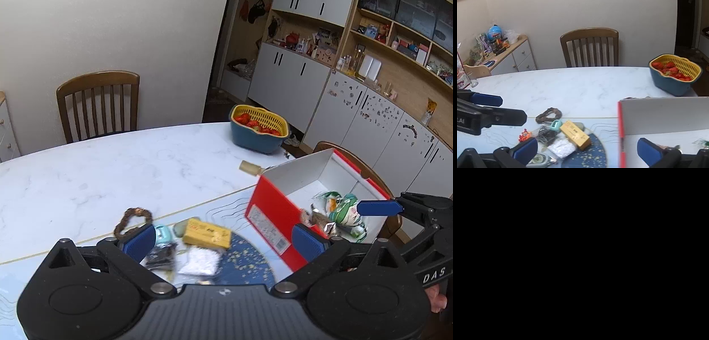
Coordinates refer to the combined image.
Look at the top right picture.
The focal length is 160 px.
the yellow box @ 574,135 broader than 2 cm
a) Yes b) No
a
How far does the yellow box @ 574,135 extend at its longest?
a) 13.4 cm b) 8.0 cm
b
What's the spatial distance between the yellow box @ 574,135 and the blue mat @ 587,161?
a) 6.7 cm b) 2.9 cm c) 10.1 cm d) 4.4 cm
a
